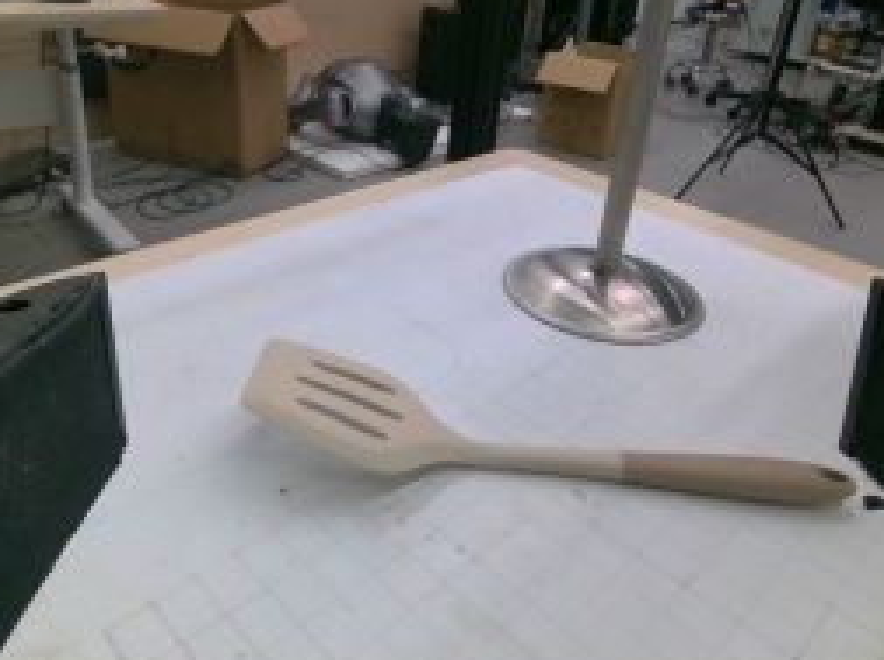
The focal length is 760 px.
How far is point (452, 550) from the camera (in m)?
0.34
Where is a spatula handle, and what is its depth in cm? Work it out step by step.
Pixel: (752, 480)
Edge pixels: (622, 467), (855, 488)
Apparent span = sqrt((855 - 622)**2 + (488 - 467)**2) = 234 px
Actual span ~ 11.3 cm
Distance = focal length * actual span / apparent span = 760 * 11.3 / 234 = 36.7 cm
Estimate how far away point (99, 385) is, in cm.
8.5
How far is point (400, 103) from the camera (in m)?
2.60
